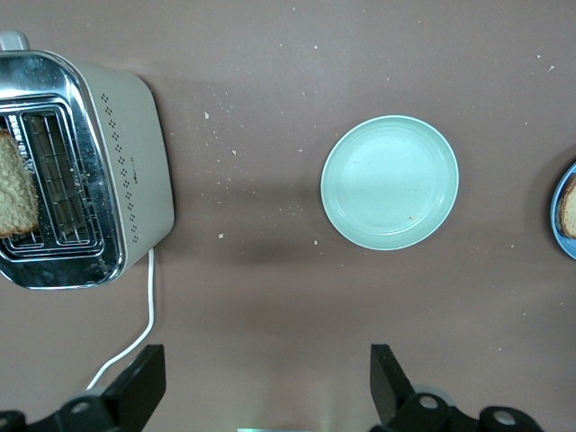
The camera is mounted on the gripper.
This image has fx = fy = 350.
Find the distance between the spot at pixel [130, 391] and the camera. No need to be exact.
The camera is 0.12 m from the spot at pixel [130, 391].
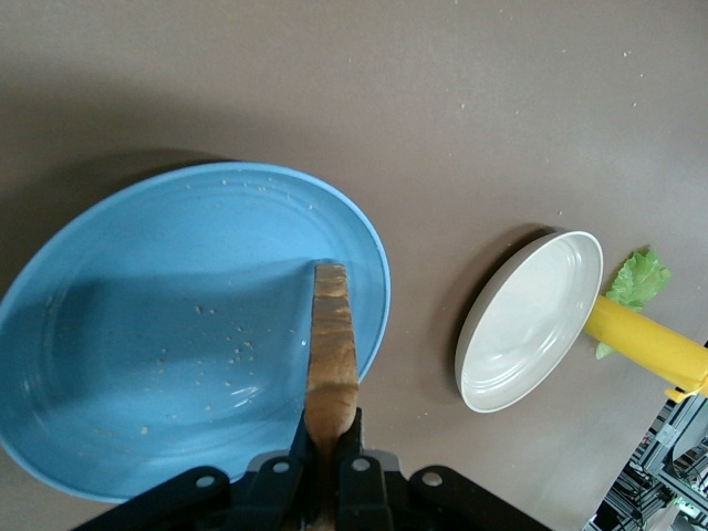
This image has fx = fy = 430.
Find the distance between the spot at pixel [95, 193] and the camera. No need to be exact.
The camera is 0.18 m from the spot at pixel [95, 193].
